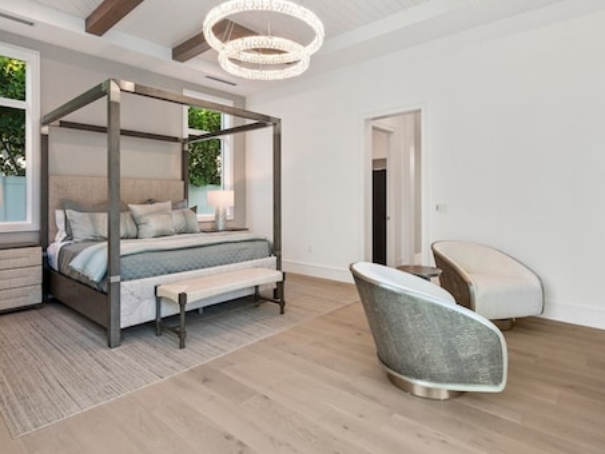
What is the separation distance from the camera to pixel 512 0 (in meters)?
3.34

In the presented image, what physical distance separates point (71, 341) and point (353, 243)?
3.48m

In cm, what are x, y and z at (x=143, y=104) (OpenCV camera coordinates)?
(-234, -180, 510)

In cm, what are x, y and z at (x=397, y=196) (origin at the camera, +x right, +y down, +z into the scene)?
(159, -52, 603)

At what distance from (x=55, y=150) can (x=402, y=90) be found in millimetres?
4425

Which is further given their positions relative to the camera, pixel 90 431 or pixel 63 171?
pixel 63 171

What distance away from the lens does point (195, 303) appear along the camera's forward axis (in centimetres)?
343

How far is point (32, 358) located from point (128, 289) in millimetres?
788

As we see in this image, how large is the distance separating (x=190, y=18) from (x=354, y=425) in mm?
4258

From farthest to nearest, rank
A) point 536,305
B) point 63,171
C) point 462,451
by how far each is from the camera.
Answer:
1. point 63,171
2. point 536,305
3. point 462,451

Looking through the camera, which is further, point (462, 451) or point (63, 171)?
point (63, 171)

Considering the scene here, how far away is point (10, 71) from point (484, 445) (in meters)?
5.55

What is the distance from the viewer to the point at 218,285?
3.17 meters

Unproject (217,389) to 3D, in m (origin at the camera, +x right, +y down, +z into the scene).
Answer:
(-0.54, 1.01, 2.29)

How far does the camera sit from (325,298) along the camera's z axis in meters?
4.38

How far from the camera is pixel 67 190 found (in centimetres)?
433

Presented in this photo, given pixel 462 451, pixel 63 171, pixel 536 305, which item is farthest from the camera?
pixel 63 171

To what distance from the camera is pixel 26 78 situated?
160 inches

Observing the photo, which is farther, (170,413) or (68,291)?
(68,291)

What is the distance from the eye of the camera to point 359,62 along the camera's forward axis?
4.89 m

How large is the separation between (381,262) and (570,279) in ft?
9.38

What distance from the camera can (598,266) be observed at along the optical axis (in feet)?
11.0

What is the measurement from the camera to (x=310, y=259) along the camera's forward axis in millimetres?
5695
